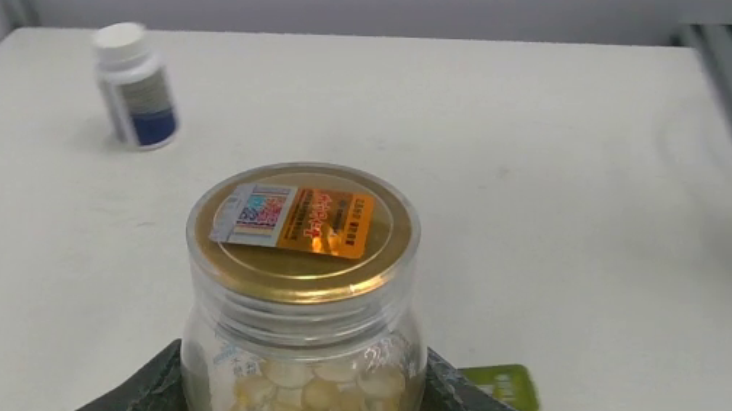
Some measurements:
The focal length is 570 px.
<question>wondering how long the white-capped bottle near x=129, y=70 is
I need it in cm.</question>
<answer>9.3 cm</answer>
